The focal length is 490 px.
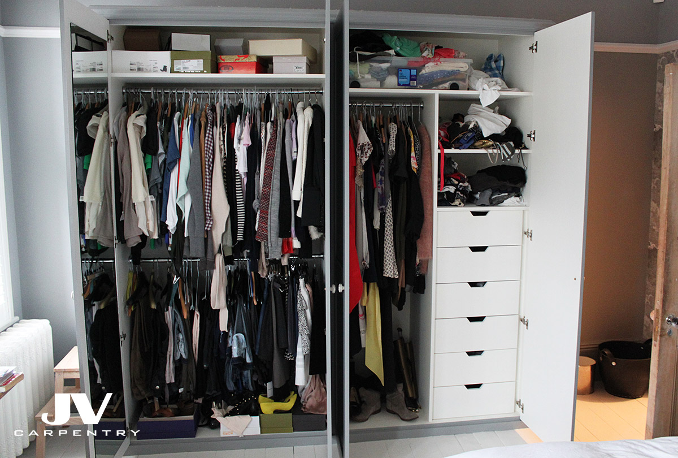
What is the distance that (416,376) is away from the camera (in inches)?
122

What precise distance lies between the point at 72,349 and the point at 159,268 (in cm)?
71

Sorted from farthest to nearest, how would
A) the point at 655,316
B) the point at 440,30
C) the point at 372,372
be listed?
the point at 372,372
the point at 440,30
the point at 655,316

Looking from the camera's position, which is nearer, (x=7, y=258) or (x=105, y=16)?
(x=105, y=16)

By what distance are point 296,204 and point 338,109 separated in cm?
54

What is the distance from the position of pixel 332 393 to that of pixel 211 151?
152cm

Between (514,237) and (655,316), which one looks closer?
(655,316)

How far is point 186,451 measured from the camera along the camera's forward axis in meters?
2.76

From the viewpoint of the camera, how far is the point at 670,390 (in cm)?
216

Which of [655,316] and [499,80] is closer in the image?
[655,316]

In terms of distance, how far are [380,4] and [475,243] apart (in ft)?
5.33

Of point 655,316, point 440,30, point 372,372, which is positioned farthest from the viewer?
point 372,372

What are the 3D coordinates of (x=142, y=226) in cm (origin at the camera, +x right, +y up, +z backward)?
(-102, 1, -255)

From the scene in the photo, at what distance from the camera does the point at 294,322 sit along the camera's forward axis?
2.76 metres

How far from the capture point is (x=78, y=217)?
7.22ft

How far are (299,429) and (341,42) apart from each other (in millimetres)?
2150

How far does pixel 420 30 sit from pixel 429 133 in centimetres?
55

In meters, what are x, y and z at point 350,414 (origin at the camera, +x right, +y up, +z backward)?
(0.07, -1.12, -2.95)

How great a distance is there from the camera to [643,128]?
3496 millimetres

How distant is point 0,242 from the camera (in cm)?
287

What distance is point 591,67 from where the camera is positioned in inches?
86.6

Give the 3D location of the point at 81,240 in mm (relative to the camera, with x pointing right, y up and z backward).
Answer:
(-1177, -50, -2238)

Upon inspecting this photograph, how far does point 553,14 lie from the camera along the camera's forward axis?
10.8 ft
